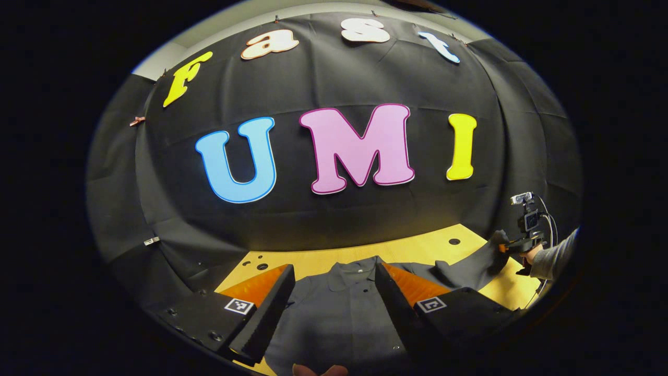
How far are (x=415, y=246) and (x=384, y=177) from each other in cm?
37.2

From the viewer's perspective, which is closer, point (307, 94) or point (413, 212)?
point (307, 94)

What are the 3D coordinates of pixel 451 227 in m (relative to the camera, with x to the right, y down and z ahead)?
(0.592, 0.203, 0.670)

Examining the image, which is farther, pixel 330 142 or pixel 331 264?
pixel 331 264

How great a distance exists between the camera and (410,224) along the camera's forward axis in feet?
2.123

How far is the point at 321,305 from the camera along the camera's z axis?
39.4 centimetres

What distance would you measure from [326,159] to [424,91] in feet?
1.502

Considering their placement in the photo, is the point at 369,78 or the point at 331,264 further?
the point at 331,264

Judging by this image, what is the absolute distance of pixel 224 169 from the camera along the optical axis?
1.667 feet

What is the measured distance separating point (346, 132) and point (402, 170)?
23.6 cm

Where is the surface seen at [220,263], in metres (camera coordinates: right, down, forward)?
(-0.611, 0.445, 0.674)

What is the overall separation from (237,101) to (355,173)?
51.1 centimetres

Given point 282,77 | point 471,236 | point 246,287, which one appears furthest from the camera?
point 471,236

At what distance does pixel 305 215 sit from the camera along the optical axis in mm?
616

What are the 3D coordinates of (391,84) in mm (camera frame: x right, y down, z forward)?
(198, -413, 430)

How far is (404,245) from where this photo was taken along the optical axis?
0.650 metres

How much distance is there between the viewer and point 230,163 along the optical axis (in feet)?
1.667

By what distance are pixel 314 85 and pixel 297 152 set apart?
26.7 centimetres

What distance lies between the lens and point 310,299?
1.408ft

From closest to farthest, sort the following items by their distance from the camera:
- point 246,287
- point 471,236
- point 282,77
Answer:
point 246,287 < point 282,77 < point 471,236

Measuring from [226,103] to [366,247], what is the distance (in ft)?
2.856

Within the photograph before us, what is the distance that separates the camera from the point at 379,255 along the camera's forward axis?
61.9 centimetres

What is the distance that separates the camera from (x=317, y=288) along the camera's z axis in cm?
48.2
